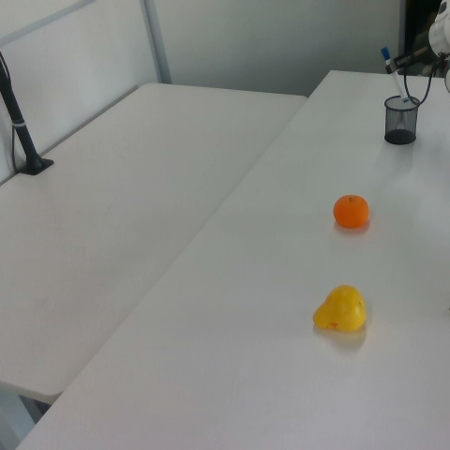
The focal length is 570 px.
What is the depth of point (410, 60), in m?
1.317
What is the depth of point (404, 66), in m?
1.364
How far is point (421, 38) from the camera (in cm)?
128.1
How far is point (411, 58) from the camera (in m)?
1.318
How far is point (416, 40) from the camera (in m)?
1.295
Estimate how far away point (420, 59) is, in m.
1.301
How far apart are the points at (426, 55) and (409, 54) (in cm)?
4.7
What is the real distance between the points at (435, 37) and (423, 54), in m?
0.060
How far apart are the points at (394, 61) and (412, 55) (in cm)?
4.5
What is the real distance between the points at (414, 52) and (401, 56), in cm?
6.2
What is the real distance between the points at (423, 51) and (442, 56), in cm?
5.4
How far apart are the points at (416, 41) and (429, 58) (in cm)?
5.0
